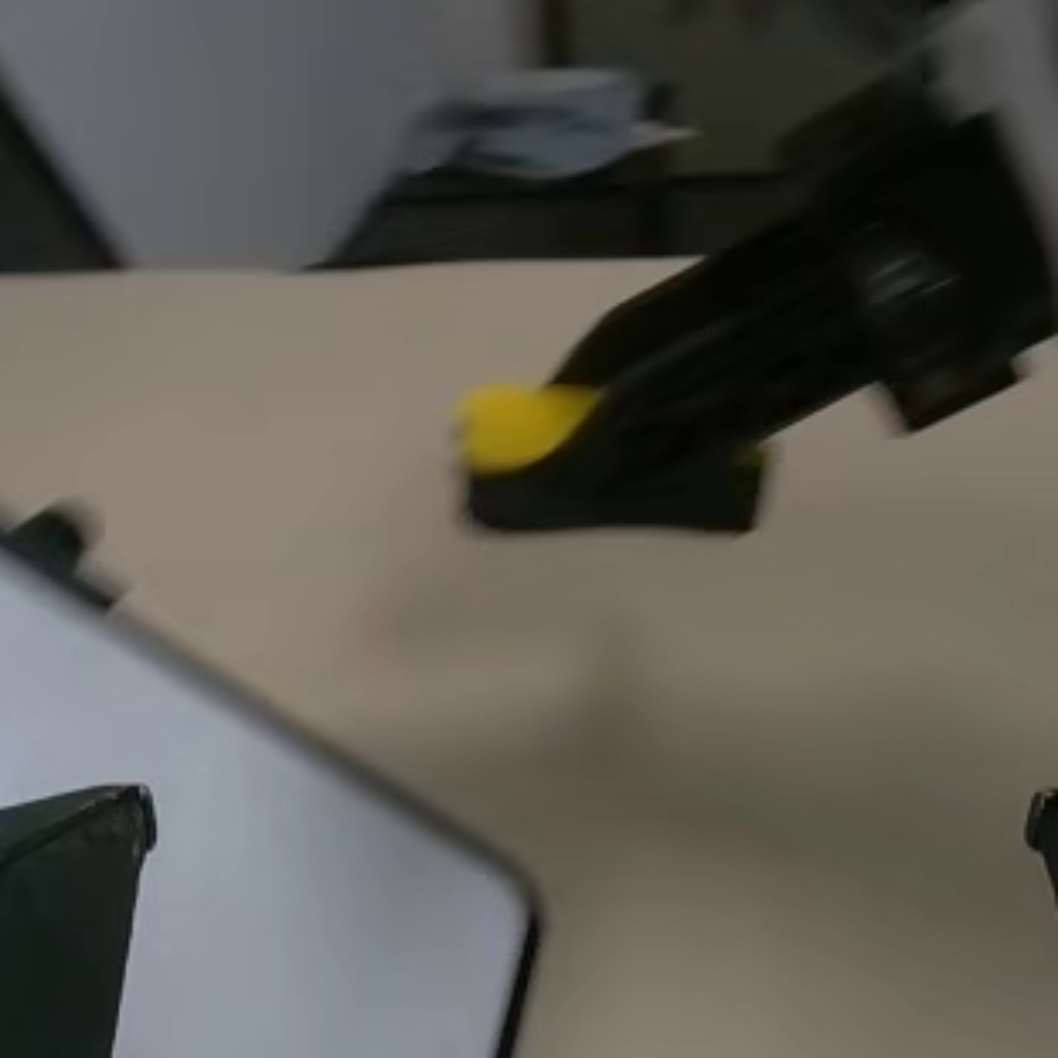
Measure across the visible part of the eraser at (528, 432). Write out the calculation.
Real size ≈ 2.5 cm
Edges: (457, 432), (569, 432)
Size in pixels = 569 − 457 = 112 px
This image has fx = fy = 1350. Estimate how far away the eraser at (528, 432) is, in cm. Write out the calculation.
Depth = focal length × real size ÷ size in pixels = 1350 × 2.5 ÷ 112 = 30.1 cm
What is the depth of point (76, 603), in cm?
25.4
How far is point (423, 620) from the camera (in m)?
0.376
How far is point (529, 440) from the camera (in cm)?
29.4
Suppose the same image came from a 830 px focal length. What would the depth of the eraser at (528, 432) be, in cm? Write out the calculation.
Depth = focal length × real size ÷ size in pixels = 830 × 2.5 ÷ 112 = 18.5 cm
